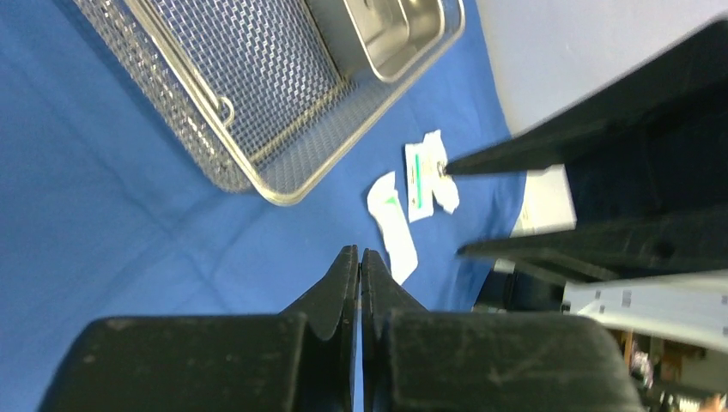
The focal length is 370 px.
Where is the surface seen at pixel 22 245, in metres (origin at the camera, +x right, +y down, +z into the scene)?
(-0.176, 0.019, 0.190)

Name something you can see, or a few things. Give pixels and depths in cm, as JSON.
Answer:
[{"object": "smaller steel tray", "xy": [391, 39], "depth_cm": 42.0}]

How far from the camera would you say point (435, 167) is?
49.1 cm

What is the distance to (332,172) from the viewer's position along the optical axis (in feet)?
1.176

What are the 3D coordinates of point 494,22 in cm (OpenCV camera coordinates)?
(21.9, -31.1, 61.8)

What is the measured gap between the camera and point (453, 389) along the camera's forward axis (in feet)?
0.099

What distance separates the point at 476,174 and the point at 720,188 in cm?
9.5

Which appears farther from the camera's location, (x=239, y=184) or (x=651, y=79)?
(x=239, y=184)

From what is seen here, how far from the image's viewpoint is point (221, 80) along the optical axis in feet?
0.882

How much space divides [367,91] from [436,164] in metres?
0.175

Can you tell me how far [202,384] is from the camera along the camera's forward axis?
0.030 metres

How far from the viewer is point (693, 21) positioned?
497mm

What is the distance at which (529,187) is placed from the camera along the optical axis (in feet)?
2.591

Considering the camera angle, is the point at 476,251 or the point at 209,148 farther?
the point at 209,148

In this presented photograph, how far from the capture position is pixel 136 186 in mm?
229

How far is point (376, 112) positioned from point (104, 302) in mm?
230

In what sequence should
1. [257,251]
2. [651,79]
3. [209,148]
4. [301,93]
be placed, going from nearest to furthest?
[651,79], [209,148], [257,251], [301,93]

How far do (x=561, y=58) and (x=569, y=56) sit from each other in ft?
0.039
